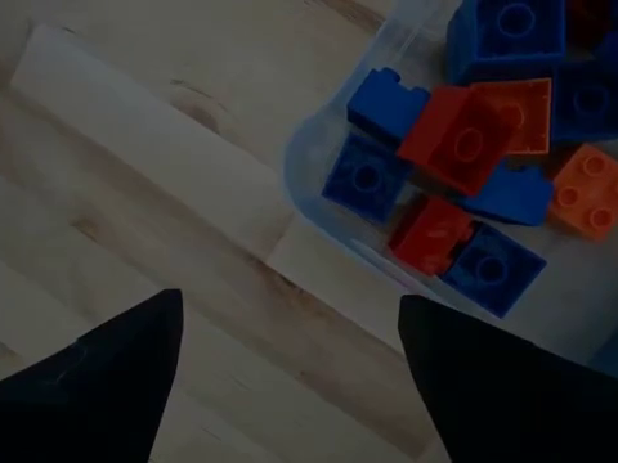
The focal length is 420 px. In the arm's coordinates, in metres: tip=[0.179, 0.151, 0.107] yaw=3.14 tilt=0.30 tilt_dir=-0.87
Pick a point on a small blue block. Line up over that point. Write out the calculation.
Small blue block: at (497, 268)
Going straight down, the gripper lands at: (319, 240)
Offset right in the image ≈ 0.081 m
Offset up in the image ≈ -0.007 m
Image right, in the arm's axes = (cos(yaw), sin(yaw)) = (cos(3.14), sin(3.14)) = (-1.000, 0.002)
Image up, in the arm's axes = (-sin(yaw), cos(yaw)) = (-0.002, -1.000)
Move = offset right * image right + offset up * image up = 0.081 * (-1.000, 0.002) + (-0.007) * (-0.002, -1.000) = (-0.081, 0.007) m
Target = tip + move = (0.179, 0.151) + (-0.081, 0.007) = (0.098, 0.158) m
Length of the move = sqrt((-0.081)^2 + 0.007^2) = 0.081 m
Already lined up (within 0.02 m)? 0.081 >= 0.02, so no
